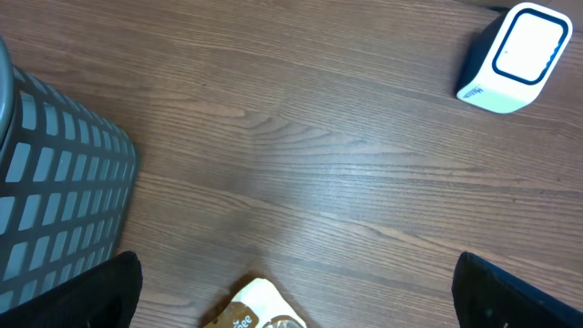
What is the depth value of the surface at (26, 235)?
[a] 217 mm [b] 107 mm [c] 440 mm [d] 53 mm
[a] 217 mm
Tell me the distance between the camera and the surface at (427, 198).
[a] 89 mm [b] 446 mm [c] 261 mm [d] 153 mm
[b] 446 mm
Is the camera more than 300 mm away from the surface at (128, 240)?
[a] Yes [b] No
[a] Yes
